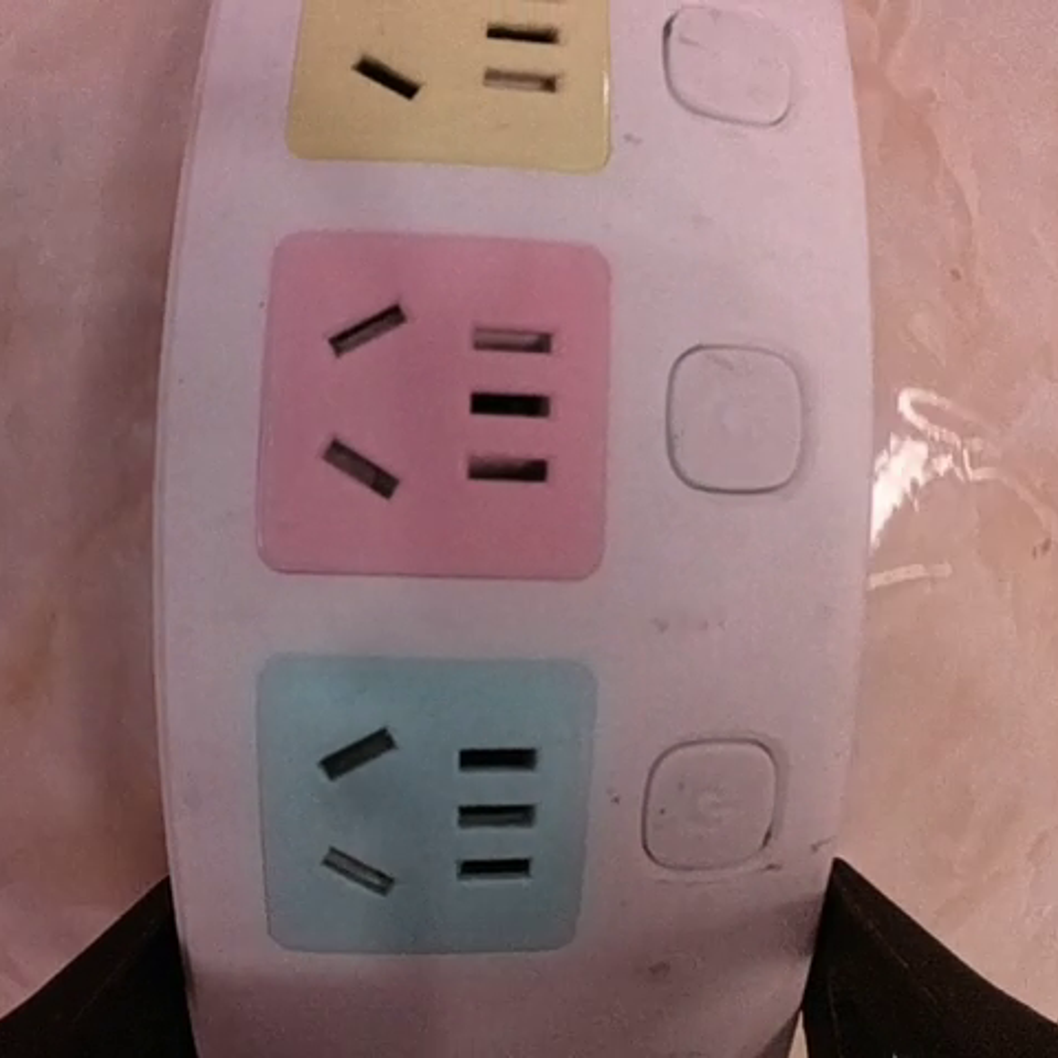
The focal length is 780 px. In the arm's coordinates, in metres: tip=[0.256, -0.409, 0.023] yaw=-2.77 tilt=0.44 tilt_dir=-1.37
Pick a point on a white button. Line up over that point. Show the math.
White button: at (724, 60)
Where the gripper would land: (499, 915)
Error right in the image ≈ 0.025 m
Error up in the image ≈ 0.101 m
Image right, in the arm's axes = (cos(yaw), sin(yaw)) = (cos(-2.77), sin(-2.77)) = (-0.932, -0.363)
Image up, in the arm's axes = (-sin(yaw), cos(yaw)) = (0.363, -0.932)
Move = error right × image right + error up × image up = 0.025 × (-0.932, -0.363) + 0.101 × (0.363, -0.932) = (0.013, -0.103) m
Target = tip + move = (0.256, -0.409) + (0.013, -0.103) = (0.269, -0.512) m
Length of the move = √(0.013² + (-0.103)²) = 0.104 m
Lined up to begin with (within 0.02 m)? 0.104 ≥ 0.02, so no
